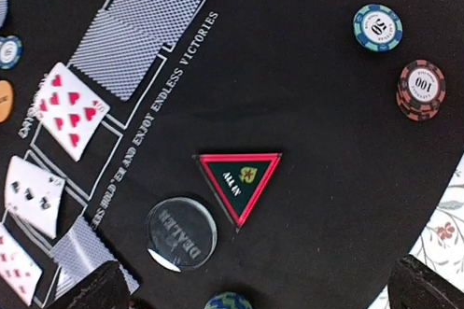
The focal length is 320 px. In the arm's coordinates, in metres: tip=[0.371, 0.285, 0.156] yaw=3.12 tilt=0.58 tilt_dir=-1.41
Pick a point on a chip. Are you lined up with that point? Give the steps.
Chip: pixel (376, 23)
Where the gripper would land: (281, 209)
Offset right in the picture: about 0.082 m
Offset up in the picture: about 0.141 m
Picture right, in the arm's axes = (cos(yaw), sin(yaw)) = (cos(3.12), sin(3.12)) = (-1.000, 0.022)
Picture up, in the arm's axes = (-sin(yaw), cos(yaw)) = (-0.022, -1.000)
Move = offset right * picture right + offset up * picture up = 0.082 * (-1.000, 0.022) + 0.141 * (-0.022, -1.000) = (-0.085, -0.139) m
New position = tip + move = (0.371, 0.285) + (-0.085, -0.139) = (0.286, 0.146) m
Length of the move = sqrt((-0.085)^2 + (-0.139)^2) = 0.163 m
Lined up (within 0.02 m)? 0.163 >= 0.02, so no
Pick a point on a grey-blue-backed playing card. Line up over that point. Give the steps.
Grey-blue-backed playing card: pixel (115, 53)
Where the gripper would land: (281, 209)
Offset right in the picture: about -0.145 m
Offset up in the picture: about 0.136 m
Picture right, in the arm's axes = (cos(yaw), sin(yaw)) = (cos(3.12), sin(3.12)) = (-1.000, 0.022)
Picture up, in the arm's axes = (-sin(yaw), cos(yaw)) = (-0.022, -1.000)
Move = offset right * picture right + offset up * picture up = -0.145 * (-1.000, 0.022) + 0.136 * (-0.022, -1.000) = (0.142, -0.139) m
New position = tip + move = (0.371, 0.285) + (0.142, -0.139) = (0.513, 0.146) m
Length of the move = sqrt(0.142^2 + (-0.139)^2) = 0.199 m
Already lined up (within 0.02 m)? 0.199 >= 0.02, so no
